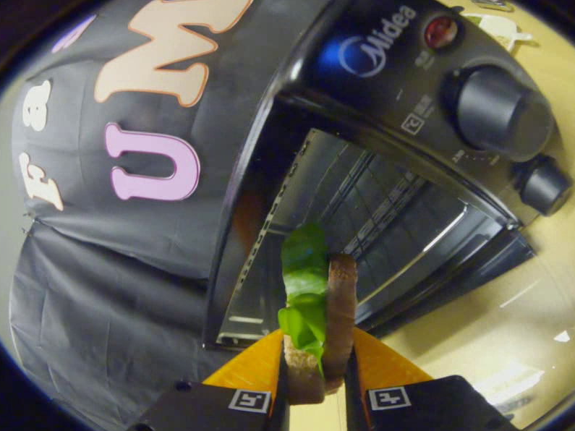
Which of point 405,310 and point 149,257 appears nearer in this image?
point 405,310

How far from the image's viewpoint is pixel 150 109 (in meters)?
0.455

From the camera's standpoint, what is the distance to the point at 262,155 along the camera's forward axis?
0.253 feet

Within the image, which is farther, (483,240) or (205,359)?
(205,359)

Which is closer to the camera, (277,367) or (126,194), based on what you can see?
(277,367)

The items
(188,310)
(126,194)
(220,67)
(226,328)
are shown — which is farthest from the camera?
(188,310)

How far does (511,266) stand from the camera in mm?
107

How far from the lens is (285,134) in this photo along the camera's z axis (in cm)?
7.2

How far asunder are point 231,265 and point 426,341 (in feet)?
0.606

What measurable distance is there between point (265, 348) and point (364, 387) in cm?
5.6

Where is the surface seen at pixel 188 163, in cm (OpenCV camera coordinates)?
(-26.8, -16.3, 58.6)

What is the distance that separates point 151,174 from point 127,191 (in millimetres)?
125

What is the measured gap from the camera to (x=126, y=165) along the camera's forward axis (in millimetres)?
561

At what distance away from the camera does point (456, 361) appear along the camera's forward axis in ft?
0.399

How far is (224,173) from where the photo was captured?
0.621 metres

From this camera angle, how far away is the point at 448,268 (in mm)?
145

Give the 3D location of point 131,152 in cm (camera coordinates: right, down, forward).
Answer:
(-43.8, -20.6, 53.5)

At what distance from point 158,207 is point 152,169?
0.157 metres

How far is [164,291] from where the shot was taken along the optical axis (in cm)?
78.1

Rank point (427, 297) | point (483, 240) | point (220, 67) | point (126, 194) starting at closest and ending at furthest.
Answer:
point (483, 240)
point (427, 297)
point (220, 67)
point (126, 194)

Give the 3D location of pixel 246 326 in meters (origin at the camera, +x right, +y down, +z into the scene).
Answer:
(-0.046, 0.131, 0.221)

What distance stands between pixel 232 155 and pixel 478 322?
610mm

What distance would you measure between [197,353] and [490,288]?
2.969 ft
